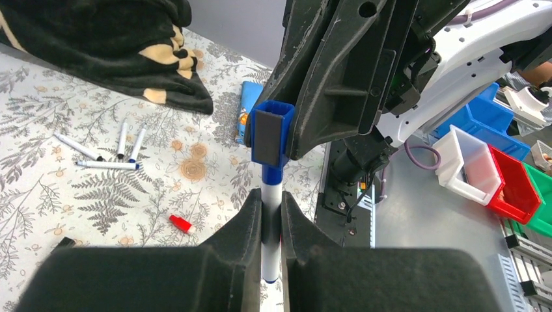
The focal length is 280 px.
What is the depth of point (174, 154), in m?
0.486
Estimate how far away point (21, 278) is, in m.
0.321
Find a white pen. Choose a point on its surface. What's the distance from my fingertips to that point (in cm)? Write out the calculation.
Where the fingertips would meet: pixel (273, 194), depth: about 14.9 cm
White pen: pixel (77, 146), depth: about 42.3 cm
Ahead = object depth - fingertip depth = 42.3 - 14.9 = 27.4 cm
Right of the fingertips: about -30.3 cm
Down from the fingertips: about -3.8 cm
Straight-line distance = sqrt(ahead^2 + right^2 + down^2) = sqrt(27.4^2 + (-30.3)^2 + (-3.8)^2) = 41.0 cm
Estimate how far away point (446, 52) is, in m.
0.289
